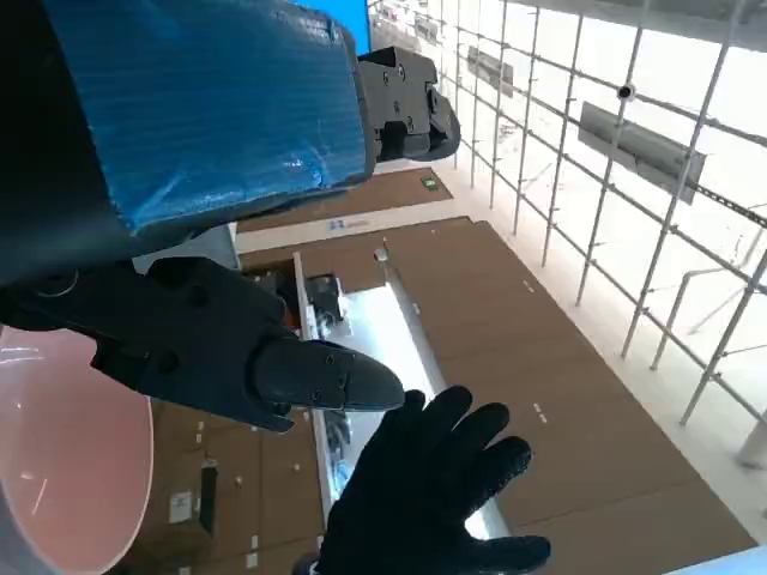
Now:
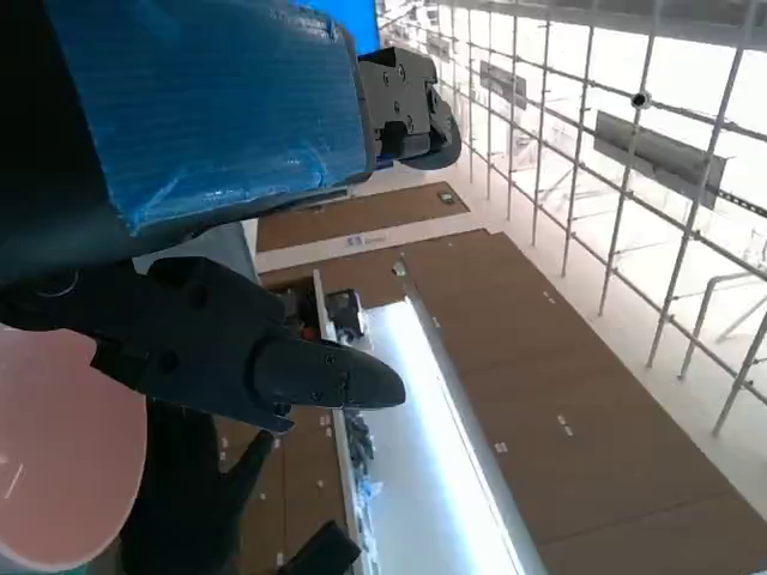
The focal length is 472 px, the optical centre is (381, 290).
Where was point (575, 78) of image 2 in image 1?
[563, 67]
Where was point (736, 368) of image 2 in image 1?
[706, 360]
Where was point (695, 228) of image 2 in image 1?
[673, 222]
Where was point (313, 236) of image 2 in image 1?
[294, 218]
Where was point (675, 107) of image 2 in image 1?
[659, 100]
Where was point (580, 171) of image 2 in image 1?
[564, 162]
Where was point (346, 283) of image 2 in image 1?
[327, 267]
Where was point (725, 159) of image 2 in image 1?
[705, 155]
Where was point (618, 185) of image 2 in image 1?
[601, 177]
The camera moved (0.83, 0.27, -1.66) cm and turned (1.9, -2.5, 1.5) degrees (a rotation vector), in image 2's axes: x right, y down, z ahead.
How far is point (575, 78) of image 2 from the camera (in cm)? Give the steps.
In image 1: (563, 67)
Lens distortion: small
Corrected for the turn = (563, 67) rotated by (-1.9, 2.5, -1.5) degrees = (578, 77)
Disparity in x = 578 - 575 = 3 px, too small to triangulate
Depth by eye ≈ 336.9 cm
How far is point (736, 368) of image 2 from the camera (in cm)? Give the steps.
In image 1: (706, 360)
Lens distortion: small
Corrected for the turn = (706, 360) rotated by (-1.9, 2.5, -1.5) degrees = (741, 369)
Disparity in x = 741 - 736 = 5 px, too small to triangulate
Depth by eye ≈ 260.1 cm
